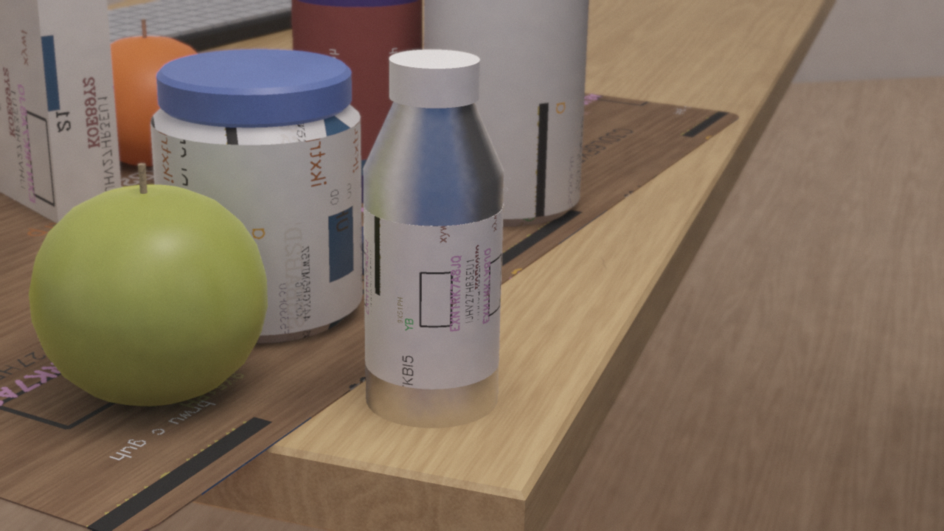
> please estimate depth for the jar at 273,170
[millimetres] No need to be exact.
502
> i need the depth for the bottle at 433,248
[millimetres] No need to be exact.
445
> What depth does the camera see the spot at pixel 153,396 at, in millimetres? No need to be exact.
456
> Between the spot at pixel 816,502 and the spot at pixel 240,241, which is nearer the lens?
spot at pixel 240,241
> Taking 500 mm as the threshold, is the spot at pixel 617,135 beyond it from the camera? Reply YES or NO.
YES.
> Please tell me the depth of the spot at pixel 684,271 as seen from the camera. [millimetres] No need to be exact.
685
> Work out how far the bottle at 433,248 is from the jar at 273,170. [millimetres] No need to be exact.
89
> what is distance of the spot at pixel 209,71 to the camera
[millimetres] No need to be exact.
521
